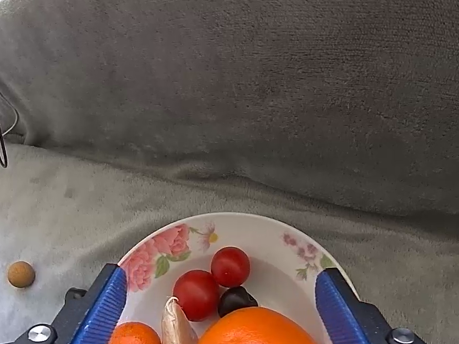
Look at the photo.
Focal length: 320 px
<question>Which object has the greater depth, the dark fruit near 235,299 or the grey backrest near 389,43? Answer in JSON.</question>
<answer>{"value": "dark fruit"}</answer>
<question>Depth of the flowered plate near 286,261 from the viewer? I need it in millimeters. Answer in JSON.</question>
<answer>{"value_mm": 187}</answer>
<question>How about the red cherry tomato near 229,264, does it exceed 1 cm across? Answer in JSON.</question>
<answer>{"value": true}</answer>
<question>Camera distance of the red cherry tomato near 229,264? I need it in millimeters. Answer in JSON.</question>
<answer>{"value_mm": 187}</answer>
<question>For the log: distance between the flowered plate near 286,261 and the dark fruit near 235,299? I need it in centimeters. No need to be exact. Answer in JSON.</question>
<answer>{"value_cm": 4}</answer>
